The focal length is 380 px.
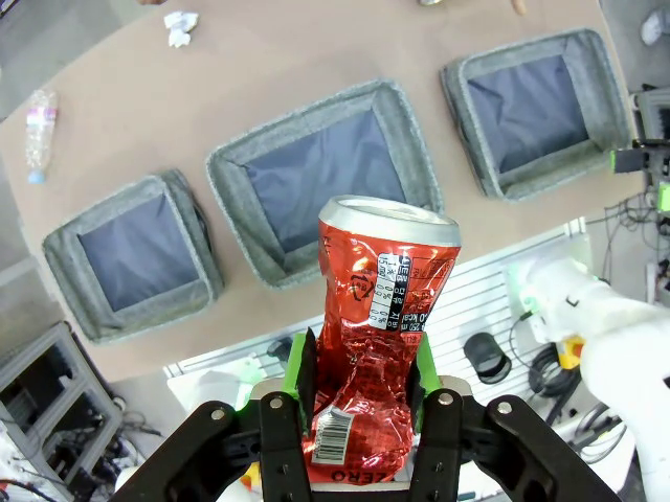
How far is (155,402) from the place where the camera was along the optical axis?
172.8 cm

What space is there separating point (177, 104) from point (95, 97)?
0.165 metres

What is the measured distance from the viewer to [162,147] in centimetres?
55.0

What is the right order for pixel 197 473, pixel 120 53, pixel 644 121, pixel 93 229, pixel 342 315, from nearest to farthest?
pixel 197 473, pixel 342 315, pixel 120 53, pixel 93 229, pixel 644 121

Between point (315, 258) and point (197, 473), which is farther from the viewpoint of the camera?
point (315, 258)

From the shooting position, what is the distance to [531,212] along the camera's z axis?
59.5 cm

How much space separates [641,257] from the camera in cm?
154.8

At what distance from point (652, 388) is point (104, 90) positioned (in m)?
0.969

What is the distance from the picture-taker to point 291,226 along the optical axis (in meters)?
0.587

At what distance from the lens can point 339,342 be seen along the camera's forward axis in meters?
0.121

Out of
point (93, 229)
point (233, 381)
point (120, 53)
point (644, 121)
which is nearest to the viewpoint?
point (120, 53)

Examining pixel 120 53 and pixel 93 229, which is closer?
pixel 120 53

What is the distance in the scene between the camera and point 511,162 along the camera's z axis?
0.564 m

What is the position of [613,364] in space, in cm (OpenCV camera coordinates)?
(39.7, 15.5, 43.0)

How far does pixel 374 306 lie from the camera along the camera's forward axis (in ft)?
0.365

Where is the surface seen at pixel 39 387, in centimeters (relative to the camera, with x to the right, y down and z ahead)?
(-154.4, 67.2, 143.3)

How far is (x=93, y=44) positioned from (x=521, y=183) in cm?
173.9

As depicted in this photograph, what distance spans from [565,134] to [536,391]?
669 millimetres

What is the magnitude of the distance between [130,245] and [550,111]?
753mm

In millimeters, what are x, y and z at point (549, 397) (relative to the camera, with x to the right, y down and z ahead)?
(579, 387, 883)

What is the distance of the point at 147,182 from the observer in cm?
51.3

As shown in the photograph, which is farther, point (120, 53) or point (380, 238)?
point (120, 53)

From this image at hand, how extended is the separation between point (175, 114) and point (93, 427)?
1.846 meters
